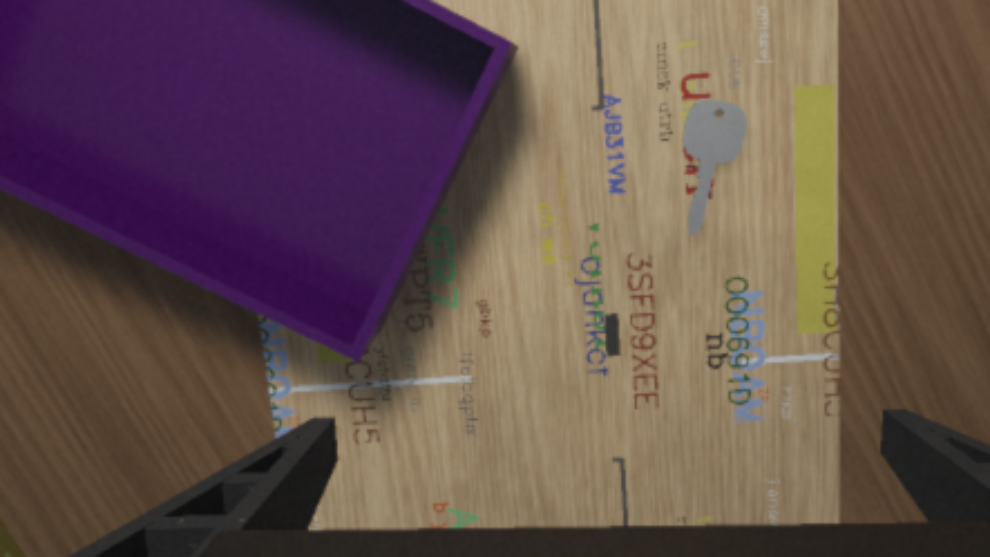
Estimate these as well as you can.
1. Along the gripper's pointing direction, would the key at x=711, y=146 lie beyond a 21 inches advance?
No.
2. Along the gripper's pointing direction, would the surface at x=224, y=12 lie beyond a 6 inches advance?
Yes.
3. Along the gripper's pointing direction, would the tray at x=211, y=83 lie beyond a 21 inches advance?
No.
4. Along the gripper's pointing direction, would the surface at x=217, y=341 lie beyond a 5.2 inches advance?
Yes.
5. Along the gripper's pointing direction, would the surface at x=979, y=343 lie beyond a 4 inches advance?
Yes.
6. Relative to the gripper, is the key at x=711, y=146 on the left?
No.
